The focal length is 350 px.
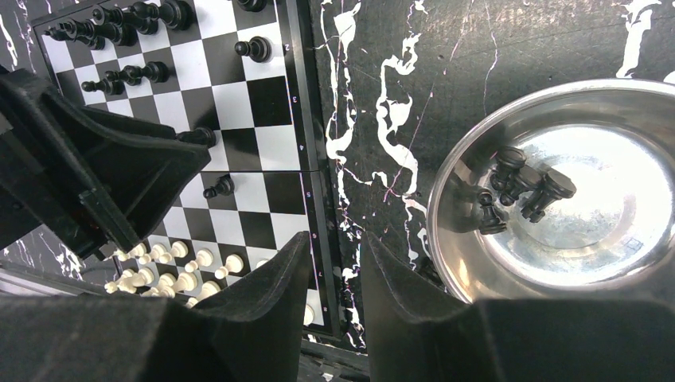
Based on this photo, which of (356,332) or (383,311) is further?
(356,332)

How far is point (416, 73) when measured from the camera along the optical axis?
0.664 feet

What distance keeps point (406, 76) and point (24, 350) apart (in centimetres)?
20.6

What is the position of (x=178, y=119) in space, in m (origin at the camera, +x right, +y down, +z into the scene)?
(-0.126, -0.059, 0.272)

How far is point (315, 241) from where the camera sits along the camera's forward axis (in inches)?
10.00

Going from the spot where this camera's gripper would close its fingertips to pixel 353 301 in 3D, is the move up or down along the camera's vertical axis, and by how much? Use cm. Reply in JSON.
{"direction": "down", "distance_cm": 6.6}

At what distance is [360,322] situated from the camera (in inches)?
11.11

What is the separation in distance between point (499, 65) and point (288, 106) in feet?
0.418

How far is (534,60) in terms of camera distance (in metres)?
0.176

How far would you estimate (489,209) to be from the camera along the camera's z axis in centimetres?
20.4

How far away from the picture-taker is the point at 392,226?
0.241 meters

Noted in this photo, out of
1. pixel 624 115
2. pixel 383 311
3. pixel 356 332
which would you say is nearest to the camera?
pixel 383 311

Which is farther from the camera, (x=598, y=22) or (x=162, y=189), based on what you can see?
(x=162, y=189)

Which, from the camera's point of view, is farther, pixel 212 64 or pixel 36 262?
pixel 36 262

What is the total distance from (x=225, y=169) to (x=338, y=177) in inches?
3.57

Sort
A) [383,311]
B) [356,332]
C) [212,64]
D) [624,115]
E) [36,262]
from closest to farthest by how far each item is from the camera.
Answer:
[383,311] → [624,115] → [212,64] → [356,332] → [36,262]

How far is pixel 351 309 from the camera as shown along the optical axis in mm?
282

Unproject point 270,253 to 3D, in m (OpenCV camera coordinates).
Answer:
(-0.054, 0.047, 0.277)

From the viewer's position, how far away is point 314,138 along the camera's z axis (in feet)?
0.758

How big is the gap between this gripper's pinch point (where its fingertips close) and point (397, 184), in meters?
0.094

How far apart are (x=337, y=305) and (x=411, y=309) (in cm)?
21.5

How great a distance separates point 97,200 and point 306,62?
14.0cm

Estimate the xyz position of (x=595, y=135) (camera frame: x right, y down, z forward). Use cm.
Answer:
(13.2, -3.0, 17.4)

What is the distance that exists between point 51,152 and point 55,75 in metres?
0.237

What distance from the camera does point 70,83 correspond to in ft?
1.033

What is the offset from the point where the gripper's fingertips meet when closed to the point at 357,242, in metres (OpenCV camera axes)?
(0.016, 0.016, 0.109)

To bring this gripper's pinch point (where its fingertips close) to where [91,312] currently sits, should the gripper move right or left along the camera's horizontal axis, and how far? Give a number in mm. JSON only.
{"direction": "left", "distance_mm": 22}
